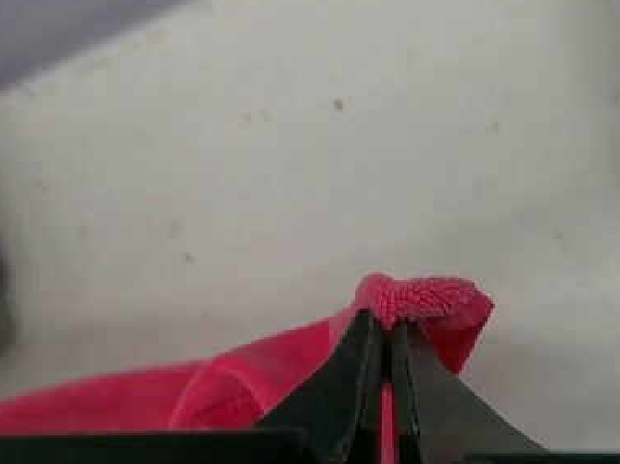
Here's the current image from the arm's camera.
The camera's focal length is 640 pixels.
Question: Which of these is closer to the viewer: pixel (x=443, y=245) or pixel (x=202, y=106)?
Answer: pixel (x=443, y=245)

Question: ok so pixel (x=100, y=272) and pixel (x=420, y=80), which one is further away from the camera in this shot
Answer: pixel (x=100, y=272)

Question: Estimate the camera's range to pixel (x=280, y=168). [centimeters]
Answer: about 47.4 centimetres

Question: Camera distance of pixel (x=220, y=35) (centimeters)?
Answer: about 52.1 centimetres

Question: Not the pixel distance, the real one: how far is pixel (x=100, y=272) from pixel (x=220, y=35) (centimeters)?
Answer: about 21.2 centimetres

